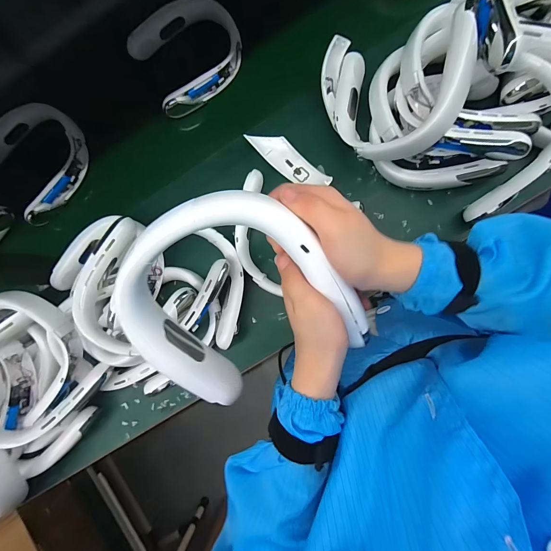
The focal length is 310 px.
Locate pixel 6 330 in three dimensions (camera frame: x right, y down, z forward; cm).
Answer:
(-45.0, 9.0, 51.2)

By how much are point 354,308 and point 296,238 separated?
84mm

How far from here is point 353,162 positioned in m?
0.579

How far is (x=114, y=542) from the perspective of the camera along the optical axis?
971 millimetres

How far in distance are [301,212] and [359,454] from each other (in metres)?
0.197

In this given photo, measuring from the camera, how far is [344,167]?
58.2 cm

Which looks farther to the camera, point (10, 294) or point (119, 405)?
point (119, 405)

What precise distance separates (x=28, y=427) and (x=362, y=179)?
0.730 metres

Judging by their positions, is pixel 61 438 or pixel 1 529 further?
pixel 1 529

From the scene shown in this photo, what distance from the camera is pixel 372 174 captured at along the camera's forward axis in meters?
0.565

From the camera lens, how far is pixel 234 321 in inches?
21.19

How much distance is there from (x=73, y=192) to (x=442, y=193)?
736 mm

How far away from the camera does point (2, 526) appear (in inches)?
27.02

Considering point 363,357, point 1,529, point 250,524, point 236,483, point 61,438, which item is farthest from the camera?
point 1,529

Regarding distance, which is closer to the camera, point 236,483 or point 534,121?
point 236,483

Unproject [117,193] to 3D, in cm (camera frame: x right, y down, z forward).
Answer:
(-36.5, -19.2, 69.8)

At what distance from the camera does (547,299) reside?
224mm

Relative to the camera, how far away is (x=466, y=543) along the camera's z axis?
15.7 centimetres

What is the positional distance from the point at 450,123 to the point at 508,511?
450 millimetres

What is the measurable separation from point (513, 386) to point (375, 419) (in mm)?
109

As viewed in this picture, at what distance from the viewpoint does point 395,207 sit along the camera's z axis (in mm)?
561

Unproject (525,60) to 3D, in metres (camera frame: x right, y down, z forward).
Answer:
(0.347, -0.299, 0.422)

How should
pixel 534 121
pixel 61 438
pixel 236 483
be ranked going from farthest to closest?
pixel 61 438 → pixel 534 121 → pixel 236 483
